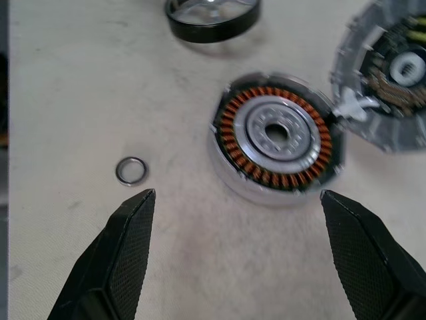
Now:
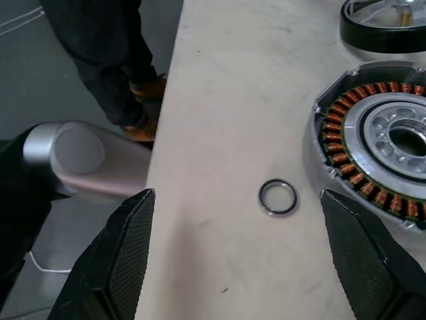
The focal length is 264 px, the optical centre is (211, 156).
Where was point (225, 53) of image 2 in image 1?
[66, 49]
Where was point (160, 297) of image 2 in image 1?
[43, 276]
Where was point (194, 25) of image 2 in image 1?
[27, 19]
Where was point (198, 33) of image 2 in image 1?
[34, 29]
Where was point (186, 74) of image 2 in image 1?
[29, 74]
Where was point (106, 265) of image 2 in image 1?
on the gripper
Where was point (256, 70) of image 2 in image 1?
[99, 64]
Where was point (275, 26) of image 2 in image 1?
[112, 20]
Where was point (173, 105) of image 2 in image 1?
[21, 107]
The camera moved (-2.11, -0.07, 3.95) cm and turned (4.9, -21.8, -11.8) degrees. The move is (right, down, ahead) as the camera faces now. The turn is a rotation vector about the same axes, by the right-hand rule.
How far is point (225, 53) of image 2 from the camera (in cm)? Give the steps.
In image 1: (66, 49)
Lens distortion: small
With the camera's turn undone = (66, 49) rotated by (-4.9, 21.8, 11.8) degrees = (199, 70)
Disparity in x = 199 - 225 = -26 px
Pixels from centre = 199 - 211 = -12 px
Depth = (focal length * move right - pixels from centre * move ahead) / disparity = (264 * (-2.11) - (-12) * 3.95) / (-26) = (-557.04 - (-47.4)) / (-26) = -509.64 / (-26) = 19.6 cm
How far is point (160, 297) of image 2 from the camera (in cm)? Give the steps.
In image 1: (43, 276)
Lens distortion: small
With the camera's turn undone = (43, 276) rotated by (-4.9, 21.8, 11.8) degrees = (138, 259)
Disparity in y = 259 - 297 = -38 px
Pixels from centre = 259 - 156 = 103 px
Depth = (focal length * move down - pixels from centre * move ahead) / disparity = (264 * (-0.07) - 103 * 3.95) / (-38) = (-18.48 - 406.85) / (-38) = -425.33 / (-38) = 11.2 cm
